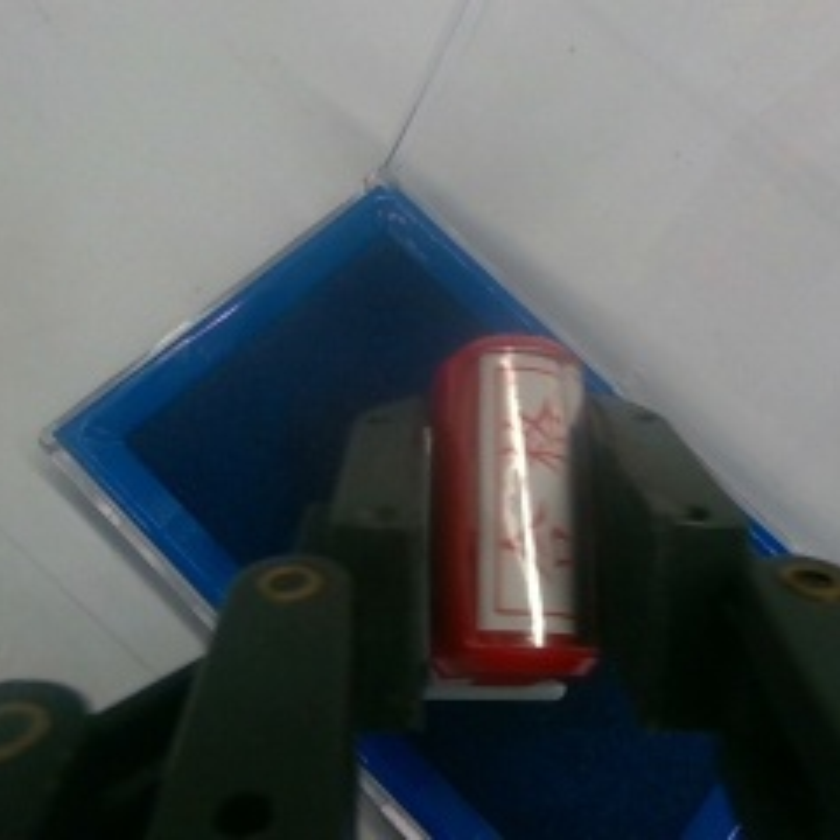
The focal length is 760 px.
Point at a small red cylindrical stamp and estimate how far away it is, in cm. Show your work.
Position in the image: (505, 390)
Edges: (507, 337), (515, 680)
Size in pixels = sqrt((515 - 507)**2 + (680 - 337)**2) = 343 px
Actual size ~ 4.5 cm
Depth = focal length * actual size / size in pixels = 760 * 4.5 / 343 = 10.0 cm
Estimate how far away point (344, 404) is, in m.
0.142
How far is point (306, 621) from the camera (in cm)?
6.5
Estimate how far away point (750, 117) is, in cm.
20.2
